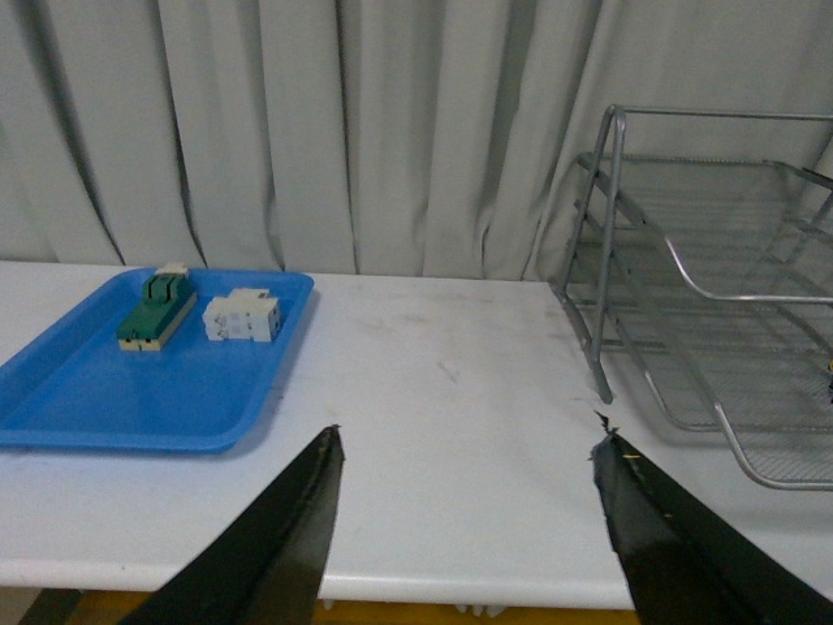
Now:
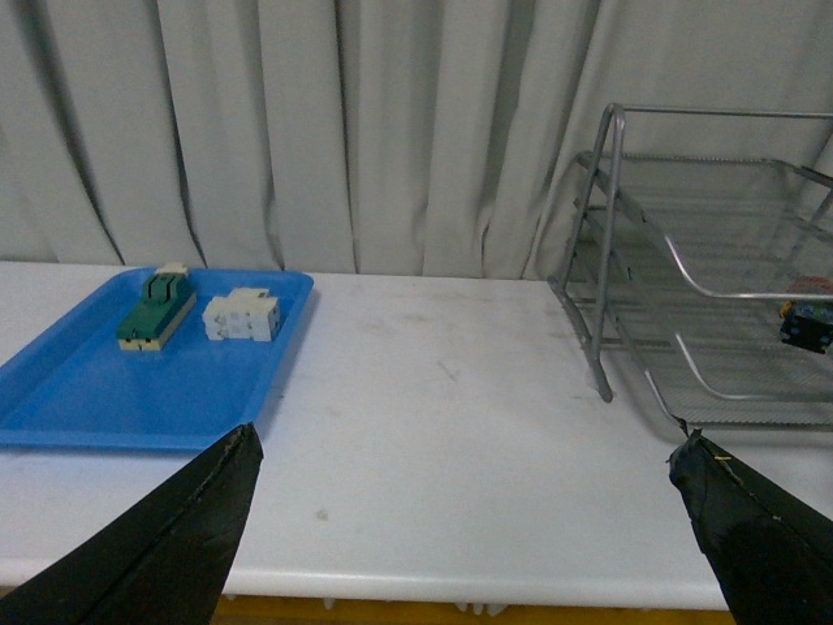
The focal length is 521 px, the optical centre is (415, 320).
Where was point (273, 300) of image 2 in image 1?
[274, 300]
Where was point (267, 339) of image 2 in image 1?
[267, 339]
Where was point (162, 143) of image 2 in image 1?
[162, 144]
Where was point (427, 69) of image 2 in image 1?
[428, 70]
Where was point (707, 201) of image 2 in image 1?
[707, 202]
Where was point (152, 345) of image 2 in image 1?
[152, 346]
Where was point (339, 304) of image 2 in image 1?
[339, 304]
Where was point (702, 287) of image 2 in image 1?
[702, 289]
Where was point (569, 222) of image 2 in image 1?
[570, 223]
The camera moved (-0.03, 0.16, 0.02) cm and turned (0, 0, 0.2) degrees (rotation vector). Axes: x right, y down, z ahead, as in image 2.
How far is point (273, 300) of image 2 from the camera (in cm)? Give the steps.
In image 1: (274, 300)
Lens distortion: small
Without the rotation = (274, 300) rotated by (0, 0, -0.2) degrees = (274, 300)
Shift in x = 274 − 273 = 1 px, too small to triangulate
Depth by eye ≈ 60.7 cm
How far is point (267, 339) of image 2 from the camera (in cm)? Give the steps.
In image 1: (267, 339)
Lens distortion: small
Without the rotation = (267, 339) rotated by (0, 0, -0.2) degrees = (267, 340)
Shift in y = 340 − 339 = 1 px, too small to triangulate
Depth by eye ≈ 59.8 cm
